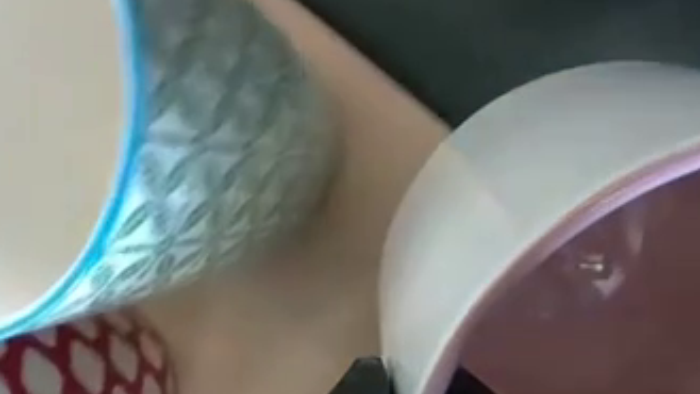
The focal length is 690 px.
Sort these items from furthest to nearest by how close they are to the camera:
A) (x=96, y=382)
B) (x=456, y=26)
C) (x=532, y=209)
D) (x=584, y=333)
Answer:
1. (x=456, y=26)
2. (x=96, y=382)
3. (x=584, y=333)
4. (x=532, y=209)

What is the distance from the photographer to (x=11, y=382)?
5.94 inches

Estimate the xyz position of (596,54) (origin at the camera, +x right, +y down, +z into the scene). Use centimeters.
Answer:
(7.5, -4.3, 21.5)

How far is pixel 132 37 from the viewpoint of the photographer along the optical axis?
0.101m

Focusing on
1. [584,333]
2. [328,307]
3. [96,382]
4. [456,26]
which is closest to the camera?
[584,333]

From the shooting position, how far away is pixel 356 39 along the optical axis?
9.59 inches

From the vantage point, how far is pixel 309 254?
7.79 inches

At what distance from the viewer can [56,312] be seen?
0.366ft

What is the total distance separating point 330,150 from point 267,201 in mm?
36

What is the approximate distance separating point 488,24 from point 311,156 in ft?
0.299

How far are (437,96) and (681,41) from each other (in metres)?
0.074

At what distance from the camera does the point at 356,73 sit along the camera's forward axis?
191 millimetres

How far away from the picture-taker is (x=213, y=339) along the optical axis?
211mm

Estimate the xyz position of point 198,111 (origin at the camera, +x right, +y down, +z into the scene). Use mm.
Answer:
(-25, -14, 117)

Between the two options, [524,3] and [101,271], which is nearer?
[101,271]

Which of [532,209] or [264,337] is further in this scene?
[264,337]

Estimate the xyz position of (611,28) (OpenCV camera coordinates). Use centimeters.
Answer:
(7.9, -5.0, 21.4)

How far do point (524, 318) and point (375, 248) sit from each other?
0.190 feet

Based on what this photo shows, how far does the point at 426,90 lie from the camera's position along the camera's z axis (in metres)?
0.234

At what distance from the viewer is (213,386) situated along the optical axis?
0.212 m

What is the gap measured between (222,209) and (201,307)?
86 millimetres

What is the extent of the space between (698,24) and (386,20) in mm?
96

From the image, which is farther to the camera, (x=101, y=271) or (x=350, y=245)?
(x=350, y=245)
